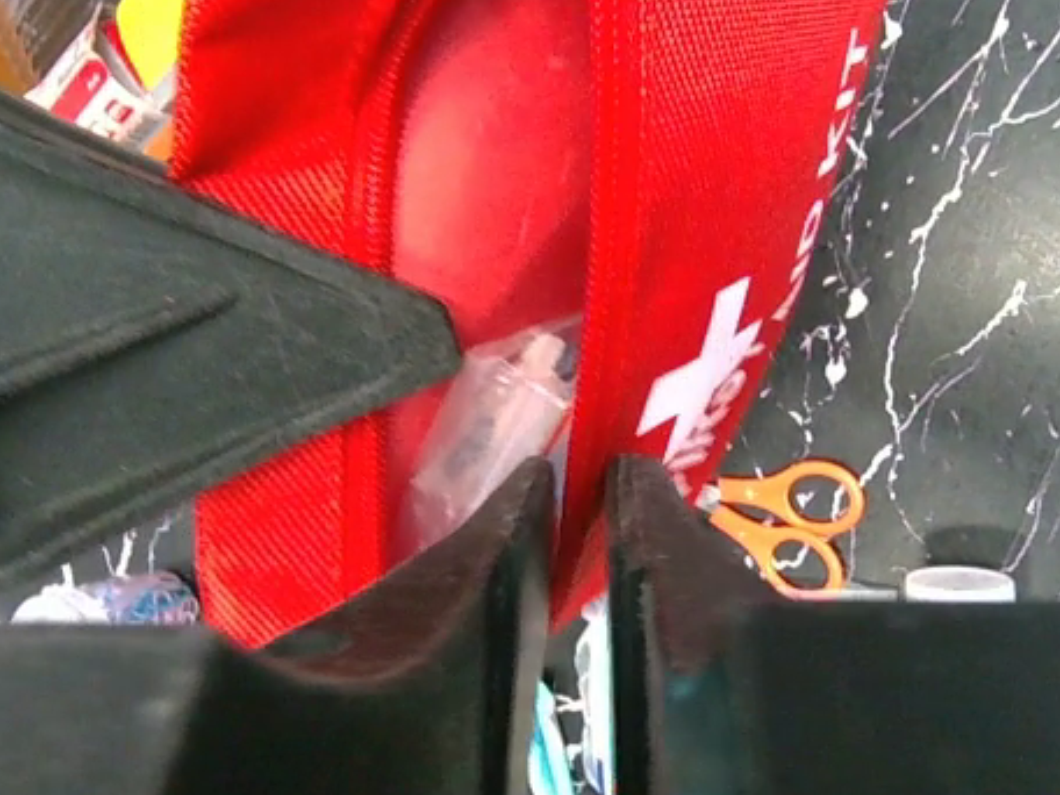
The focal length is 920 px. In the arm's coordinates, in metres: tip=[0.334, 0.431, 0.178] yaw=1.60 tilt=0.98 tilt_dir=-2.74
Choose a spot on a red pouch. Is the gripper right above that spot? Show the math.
Red pouch: at (531, 56)
Spot straight below the gripper: (825, 423)
Error right in the picture: about 0.004 m
Error up in the picture: about 0.061 m
Picture right, in the arm's axes = (cos(yaw), sin(yaw)) = (cos(1.60), sin(1.60)) = (-0.029, 1.000)
Picture up, in the arm's axes = (-sin(yaw), cos(yaw)) = (-1.000, -0.029)
Move = error right * picture right + error up * picture up = 0.004 * (-0.029, 1.000) + 0.061 * (-1.000, -0.029) = (-0.061, 0.002) m
Goal = tip + move = (0.334, 0.431) + (-0.061, 0.002) = (0.273, 0.433) m
Length of the move = sqrt((-0.061)^2 + 0.002^2) = 0.061 m
Lined up (within 0.02 m)? 0.061 >= 0.02, so no
